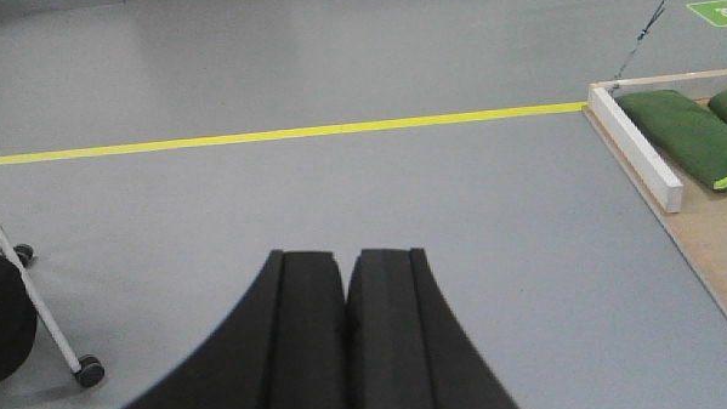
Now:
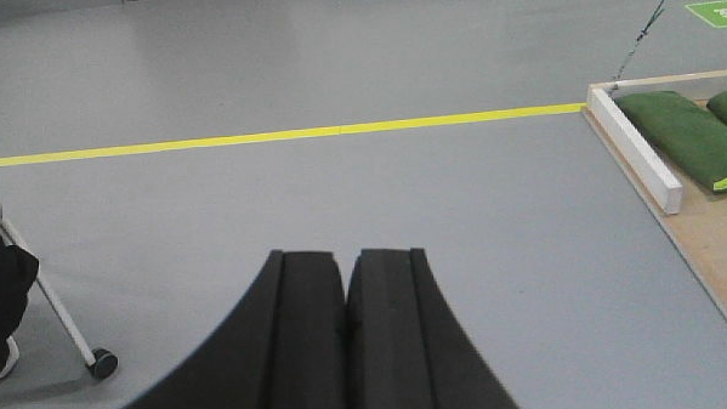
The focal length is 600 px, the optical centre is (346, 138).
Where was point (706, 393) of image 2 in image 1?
[707, 392]
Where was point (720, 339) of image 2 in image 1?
[720, 338]
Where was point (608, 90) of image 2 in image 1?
[609, 89]
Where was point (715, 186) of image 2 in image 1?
[716, 185]
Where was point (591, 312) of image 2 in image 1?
[591, 311]
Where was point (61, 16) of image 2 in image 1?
[62, 15]
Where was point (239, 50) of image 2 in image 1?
[240, 49]
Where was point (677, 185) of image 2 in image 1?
[678, 183]
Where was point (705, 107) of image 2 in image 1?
[706, 106]
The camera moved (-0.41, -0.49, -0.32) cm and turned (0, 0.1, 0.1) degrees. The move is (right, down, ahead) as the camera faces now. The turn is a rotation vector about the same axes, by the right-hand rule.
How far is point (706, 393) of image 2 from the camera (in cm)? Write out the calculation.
Match in image 1: (707, 392)
Lens distortion: small
With the camera's turn undone = (707, 392) rotated by (0, -0.1, -0.1) degrees = (706, 391)
Shift in y = 391 - 393 = -2 px, too small to triangulate
Depth by eye ≈ 102.6 cm
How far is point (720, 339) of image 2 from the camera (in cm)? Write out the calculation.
Match in image 1: (720, 338)
Lens distortion: small
With the camera's turn undone = (720, 338) rotated by (0, -0.1, -0.1) degrees = (719, 337)
Shift in y = 337 - 339 = -2 px, too small to triangulate
Depth by eye ≈ 111.2 cm
